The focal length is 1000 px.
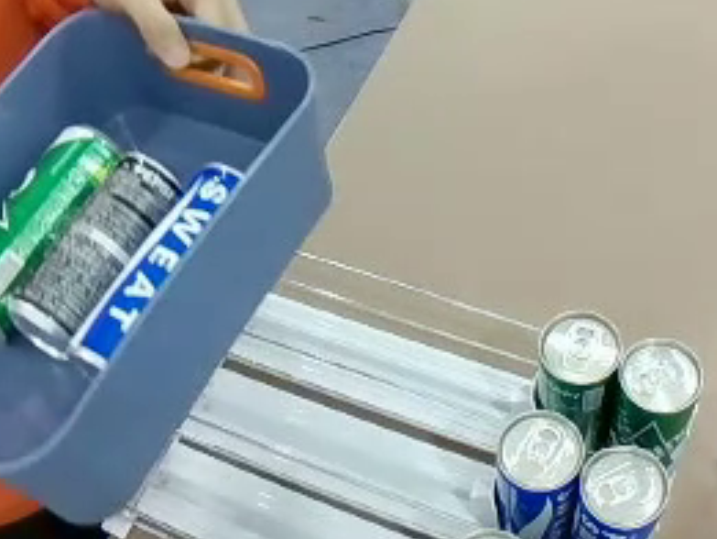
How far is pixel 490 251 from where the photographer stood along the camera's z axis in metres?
0.814

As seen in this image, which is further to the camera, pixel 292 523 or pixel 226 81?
pixel 292 523

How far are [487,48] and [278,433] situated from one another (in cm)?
44.3

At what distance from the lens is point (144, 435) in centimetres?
53.3

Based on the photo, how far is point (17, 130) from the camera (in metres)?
0.607

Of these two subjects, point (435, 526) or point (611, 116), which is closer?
point (435, 526)

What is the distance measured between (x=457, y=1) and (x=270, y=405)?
1.588 ft

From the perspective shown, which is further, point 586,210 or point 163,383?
point 586,210

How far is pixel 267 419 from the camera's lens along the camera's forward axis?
74.8 cm

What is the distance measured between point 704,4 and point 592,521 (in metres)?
0.631

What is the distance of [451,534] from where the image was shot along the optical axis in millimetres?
676

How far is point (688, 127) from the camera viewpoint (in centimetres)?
86.3

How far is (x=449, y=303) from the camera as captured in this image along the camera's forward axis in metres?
0.791

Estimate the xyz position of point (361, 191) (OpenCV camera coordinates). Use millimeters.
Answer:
(2, -69, 870)

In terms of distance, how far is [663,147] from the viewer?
854 millimetres

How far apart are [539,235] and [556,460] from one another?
0.300 m

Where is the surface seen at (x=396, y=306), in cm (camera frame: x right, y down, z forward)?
(3.1, 3.0, 79.5)

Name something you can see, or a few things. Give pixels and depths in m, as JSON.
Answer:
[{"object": "dispenser", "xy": [300, 441], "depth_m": 0.733}]
